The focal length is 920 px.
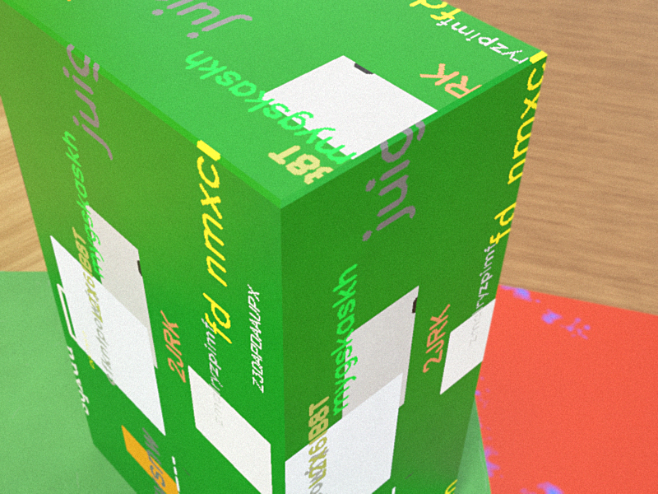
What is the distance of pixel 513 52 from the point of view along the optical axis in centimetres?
16.8

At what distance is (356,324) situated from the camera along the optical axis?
17.2cm

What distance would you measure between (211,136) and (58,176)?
6.9 cm

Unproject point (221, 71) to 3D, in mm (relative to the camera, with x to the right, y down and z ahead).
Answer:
(-19, -31, 161)

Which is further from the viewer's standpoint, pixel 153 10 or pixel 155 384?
pixel 155 384

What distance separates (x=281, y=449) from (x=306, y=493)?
0.022 meters

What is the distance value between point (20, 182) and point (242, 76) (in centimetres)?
27.0

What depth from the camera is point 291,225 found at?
0.140m

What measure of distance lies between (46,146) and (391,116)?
86mm

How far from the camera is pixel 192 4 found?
17.8 cm

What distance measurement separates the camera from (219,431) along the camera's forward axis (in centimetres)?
20.2

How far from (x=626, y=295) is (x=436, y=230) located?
5.238ft

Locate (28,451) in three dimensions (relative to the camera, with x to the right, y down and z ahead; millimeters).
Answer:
(-98, 67, 298)

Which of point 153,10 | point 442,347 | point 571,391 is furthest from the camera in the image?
point 571,391

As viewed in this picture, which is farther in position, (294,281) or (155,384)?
(155,384)

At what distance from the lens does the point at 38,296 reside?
34.8 centimetres

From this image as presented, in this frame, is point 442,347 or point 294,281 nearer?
point 294,281

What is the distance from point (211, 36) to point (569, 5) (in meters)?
2.470

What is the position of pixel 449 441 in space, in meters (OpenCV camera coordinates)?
(0.032, 0.052, 0.244)

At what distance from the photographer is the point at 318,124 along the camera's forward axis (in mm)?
150

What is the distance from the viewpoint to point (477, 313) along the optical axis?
21.1cm

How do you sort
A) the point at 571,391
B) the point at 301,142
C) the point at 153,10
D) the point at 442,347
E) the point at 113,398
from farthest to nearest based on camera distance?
the point at 571,391 → the point at 113,398 → the point at 442,347 → the point at 153,10 → the point at 301,142

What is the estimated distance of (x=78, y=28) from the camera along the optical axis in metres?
0.171
